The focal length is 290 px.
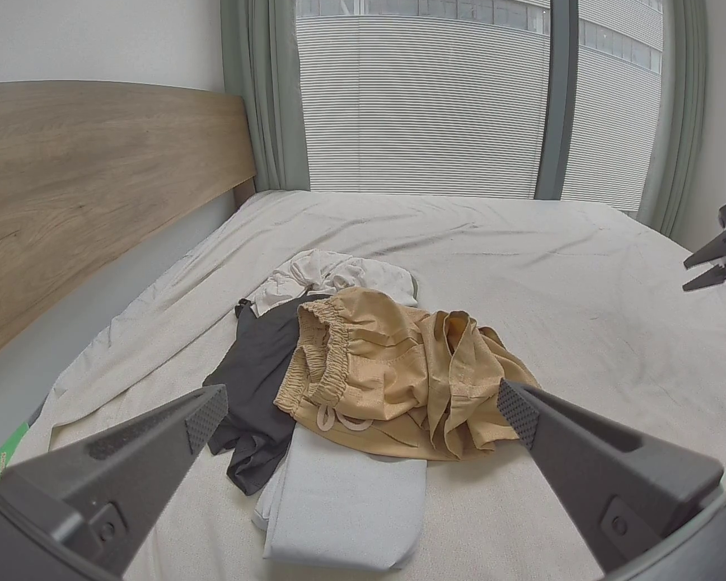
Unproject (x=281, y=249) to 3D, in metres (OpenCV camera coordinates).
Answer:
(-0.231, -0.112, 0.795)

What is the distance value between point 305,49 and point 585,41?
1.495m

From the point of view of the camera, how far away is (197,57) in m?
0.792

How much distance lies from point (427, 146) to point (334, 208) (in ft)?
2.117

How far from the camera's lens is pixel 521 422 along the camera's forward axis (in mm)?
86

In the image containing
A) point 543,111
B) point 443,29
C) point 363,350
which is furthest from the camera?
point 543,111

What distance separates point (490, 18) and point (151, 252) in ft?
5.825

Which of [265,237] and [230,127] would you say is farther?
[230,127]

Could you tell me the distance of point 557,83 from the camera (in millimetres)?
1106

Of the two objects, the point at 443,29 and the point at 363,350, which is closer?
the point at 363,350

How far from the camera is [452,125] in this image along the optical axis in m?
1.284

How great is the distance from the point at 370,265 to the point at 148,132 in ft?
2.211

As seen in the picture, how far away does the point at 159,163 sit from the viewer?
0.633 meters

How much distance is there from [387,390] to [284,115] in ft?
4.125

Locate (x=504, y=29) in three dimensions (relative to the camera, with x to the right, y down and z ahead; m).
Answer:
(0.741, -1.282, 1.011)

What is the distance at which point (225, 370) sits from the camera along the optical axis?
381mm

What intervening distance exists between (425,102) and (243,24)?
3.106 ft

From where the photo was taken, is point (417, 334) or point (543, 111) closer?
point (417, 334)

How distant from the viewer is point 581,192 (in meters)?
1.378

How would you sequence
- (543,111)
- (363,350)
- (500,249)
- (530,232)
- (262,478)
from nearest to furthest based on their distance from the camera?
(262,478) → (363,350) → (500,249) → (530,232) → (543,111)

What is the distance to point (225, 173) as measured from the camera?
100.5cm

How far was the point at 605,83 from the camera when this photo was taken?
1038 millimetres

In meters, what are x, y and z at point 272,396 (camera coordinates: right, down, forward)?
(-0.114, 0.138, 0.359)
